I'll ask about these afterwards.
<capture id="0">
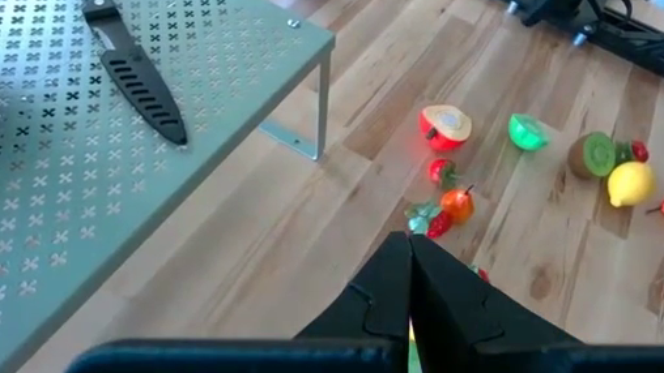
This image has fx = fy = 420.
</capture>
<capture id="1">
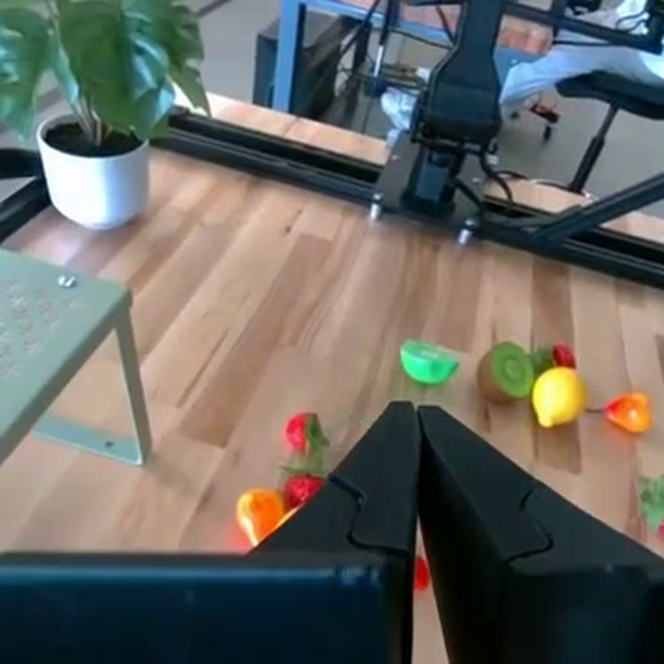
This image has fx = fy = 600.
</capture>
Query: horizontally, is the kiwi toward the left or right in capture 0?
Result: right
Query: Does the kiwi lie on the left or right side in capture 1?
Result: right
